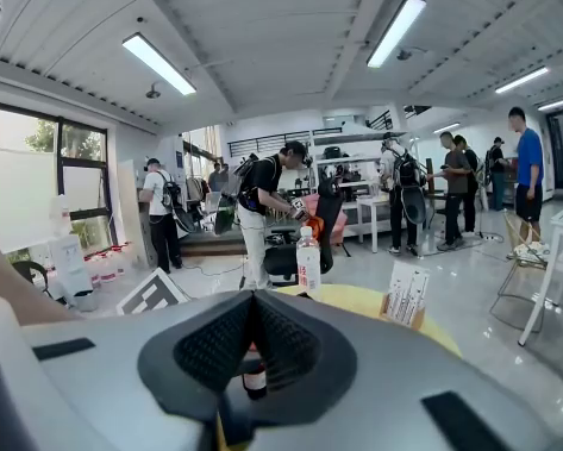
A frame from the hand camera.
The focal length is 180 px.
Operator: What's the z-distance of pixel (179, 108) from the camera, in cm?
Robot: 268.4
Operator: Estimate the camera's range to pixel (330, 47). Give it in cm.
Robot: 169.3
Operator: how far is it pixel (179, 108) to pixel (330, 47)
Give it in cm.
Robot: 286.4
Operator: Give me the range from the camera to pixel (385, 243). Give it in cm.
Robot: 270.2
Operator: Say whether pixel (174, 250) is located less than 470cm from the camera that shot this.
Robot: yes
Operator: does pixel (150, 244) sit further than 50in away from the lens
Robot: yes
